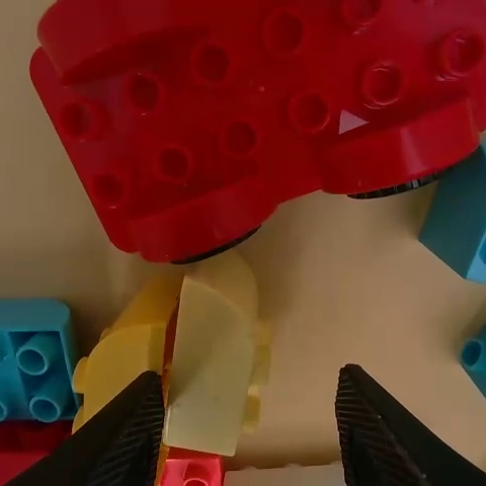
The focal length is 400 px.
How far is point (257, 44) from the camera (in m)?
0.081
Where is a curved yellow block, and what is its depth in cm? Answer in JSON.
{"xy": [222, 351], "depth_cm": 9.6}
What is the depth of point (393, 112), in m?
0.083
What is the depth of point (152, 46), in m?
0.081
